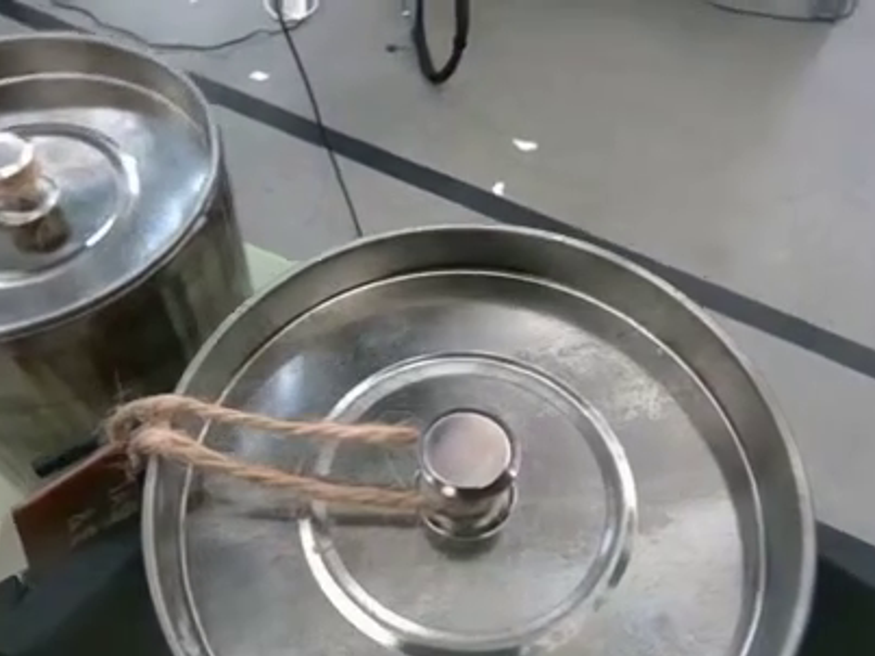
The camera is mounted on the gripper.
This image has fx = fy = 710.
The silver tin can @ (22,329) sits 71 millimetres from the gripper's fingertips.
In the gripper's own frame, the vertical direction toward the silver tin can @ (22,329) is up.
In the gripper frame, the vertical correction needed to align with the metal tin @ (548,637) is 2 millimetres down.
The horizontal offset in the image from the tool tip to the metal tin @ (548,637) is 10 millimetres right.
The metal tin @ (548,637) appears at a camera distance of 87 millimetres.
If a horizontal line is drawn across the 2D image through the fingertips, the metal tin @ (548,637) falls below it.
